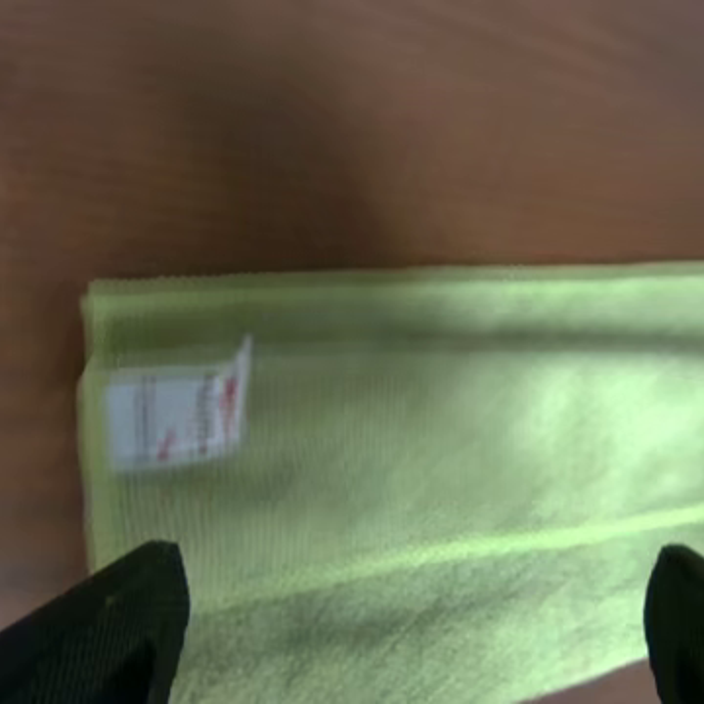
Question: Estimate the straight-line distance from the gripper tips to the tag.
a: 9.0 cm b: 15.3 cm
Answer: a

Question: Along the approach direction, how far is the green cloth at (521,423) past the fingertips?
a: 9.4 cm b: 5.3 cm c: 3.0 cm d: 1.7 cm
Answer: a

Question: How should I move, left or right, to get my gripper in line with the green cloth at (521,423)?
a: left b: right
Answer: b

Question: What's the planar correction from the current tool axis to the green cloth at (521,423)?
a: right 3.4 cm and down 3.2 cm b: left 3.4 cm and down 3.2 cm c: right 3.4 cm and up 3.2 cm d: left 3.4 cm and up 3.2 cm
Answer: a

